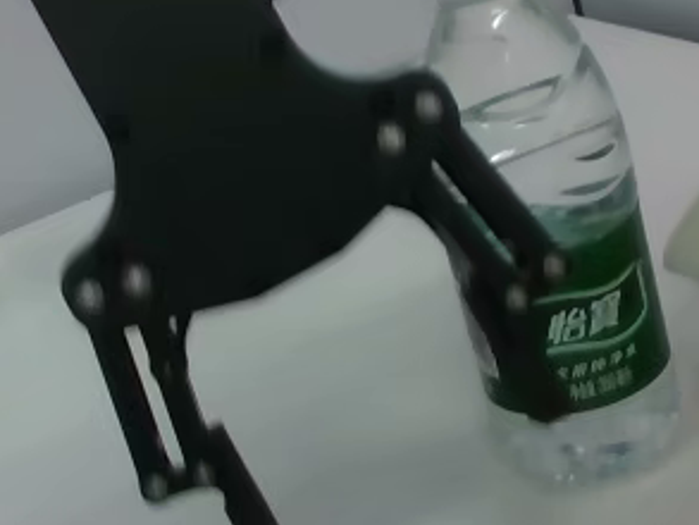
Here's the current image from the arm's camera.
**How far is the point at (x=115, y=461) from me, looking through this camera?**
approx. 556 mm

**How far is the point at (x=153, y=34) from me, looking through this camera?**
approx. 287 mm

**How far is the point at (x=89, y=292) from me, looking through this camera?**
approx. 306 mm

**How far is the point at (x=196, y=361) from me, looking through this camera?**
approx. 619 mm

